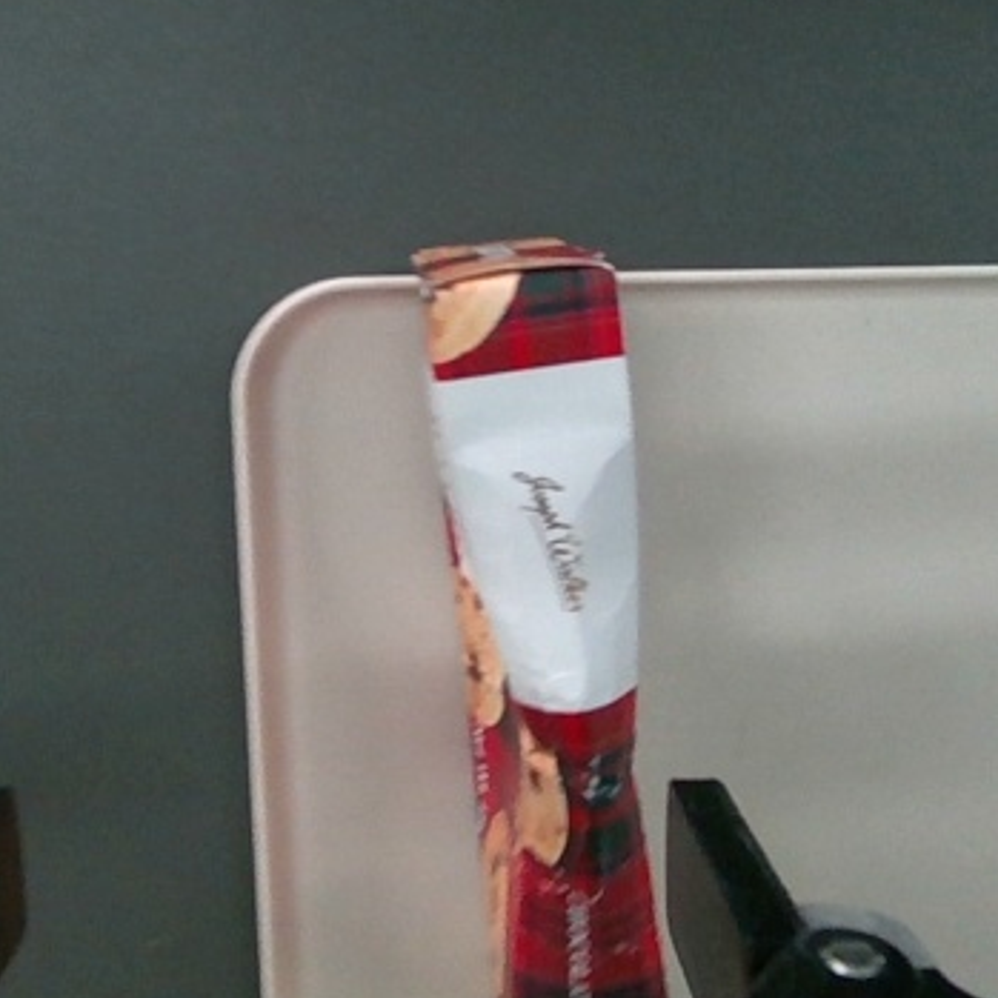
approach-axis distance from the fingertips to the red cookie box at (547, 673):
0.055 metres.
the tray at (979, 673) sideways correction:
0.168 metres right.
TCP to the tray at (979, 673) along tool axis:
0.136 metres.
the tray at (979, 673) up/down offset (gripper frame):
0.037 metres down.
